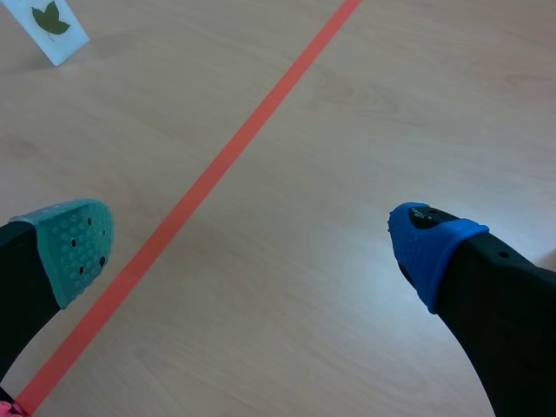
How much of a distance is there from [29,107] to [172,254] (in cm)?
29.4

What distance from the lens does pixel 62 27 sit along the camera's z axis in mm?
429

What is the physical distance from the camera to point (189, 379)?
0.27m

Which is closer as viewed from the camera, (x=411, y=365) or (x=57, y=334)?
(x=411, y=365)

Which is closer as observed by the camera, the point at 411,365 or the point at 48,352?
the point at 411,365

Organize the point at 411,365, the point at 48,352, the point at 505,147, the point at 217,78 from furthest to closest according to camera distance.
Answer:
the point at 217,78 → the point at 505,147 → the point at 48,352 → the point at 411,365

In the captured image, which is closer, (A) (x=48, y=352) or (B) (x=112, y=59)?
(A) (x=48, y=352)

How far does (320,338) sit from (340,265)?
64mm

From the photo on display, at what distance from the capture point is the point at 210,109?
39.6cm

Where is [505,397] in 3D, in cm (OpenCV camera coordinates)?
(4.6, 3.9, 6.9)

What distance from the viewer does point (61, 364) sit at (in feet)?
0.92

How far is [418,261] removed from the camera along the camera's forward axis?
0.09 metres

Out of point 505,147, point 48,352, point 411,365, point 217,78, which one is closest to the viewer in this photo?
point 411,365

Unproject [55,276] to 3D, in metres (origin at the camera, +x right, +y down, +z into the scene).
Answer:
(-0.061, 0.019, 0.089)

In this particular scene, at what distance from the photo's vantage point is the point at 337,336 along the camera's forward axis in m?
0.27

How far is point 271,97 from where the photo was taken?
39.6cm

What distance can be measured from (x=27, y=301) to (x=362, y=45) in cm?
43.9

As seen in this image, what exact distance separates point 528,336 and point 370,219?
25.7cm

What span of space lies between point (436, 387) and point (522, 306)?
23.0cm

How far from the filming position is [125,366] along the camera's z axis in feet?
0.91

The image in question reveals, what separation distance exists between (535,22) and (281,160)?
360 millimetres

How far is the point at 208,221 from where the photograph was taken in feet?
1.08

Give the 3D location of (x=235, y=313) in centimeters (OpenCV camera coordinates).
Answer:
(-4.1, 9.1, 28.9)
